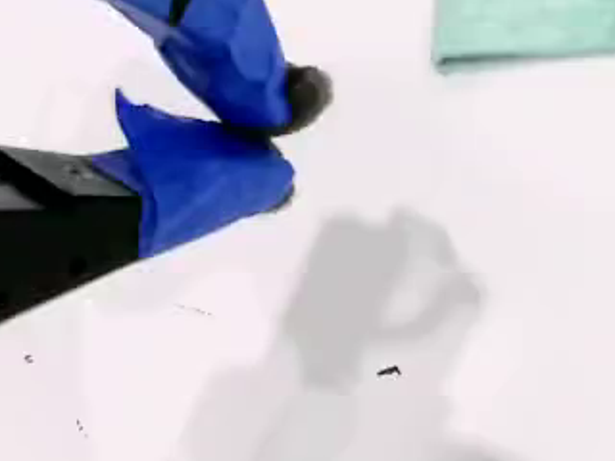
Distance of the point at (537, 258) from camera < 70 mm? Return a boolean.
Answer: False
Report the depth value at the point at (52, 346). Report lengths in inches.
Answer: 9.7 in.
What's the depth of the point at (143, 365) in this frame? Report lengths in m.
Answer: 0.219 m.
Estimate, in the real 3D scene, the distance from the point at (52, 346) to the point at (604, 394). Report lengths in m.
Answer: 0.163 m.
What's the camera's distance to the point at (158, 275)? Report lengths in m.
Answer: 0.223 m.
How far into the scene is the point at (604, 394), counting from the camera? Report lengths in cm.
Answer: 14.0 cm.
